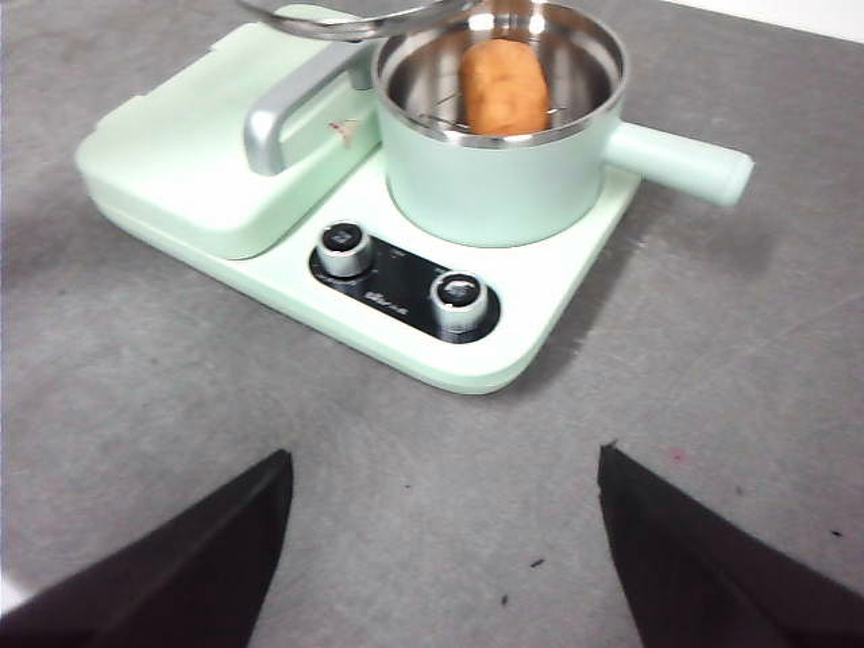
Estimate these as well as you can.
> Estimate the position of the chrome handle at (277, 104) with respect to the gripper's fingertips: three numbers x, y, z in cm, camera axes x right, y down, z forward.
(-10.5, -16.6, 26.0)
> Compute the offset of the potato from the fingertips (where they meet when closed) in the camera frame, x right, y down, z forward, in cm.
(3.7, -16.9, 24.5)
